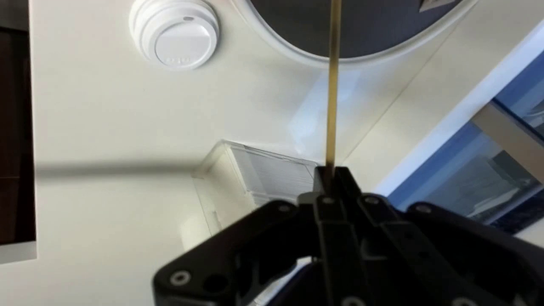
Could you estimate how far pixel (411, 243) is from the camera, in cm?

I'd estimate 9.3 cm.

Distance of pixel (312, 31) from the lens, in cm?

Its depth is about 40.5 cm.

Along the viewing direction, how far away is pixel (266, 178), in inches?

I'd say 21.5 in.

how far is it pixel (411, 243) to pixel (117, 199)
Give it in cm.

I get 54.3 cm.

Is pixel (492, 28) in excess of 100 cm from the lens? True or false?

false

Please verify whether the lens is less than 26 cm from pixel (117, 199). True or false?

false

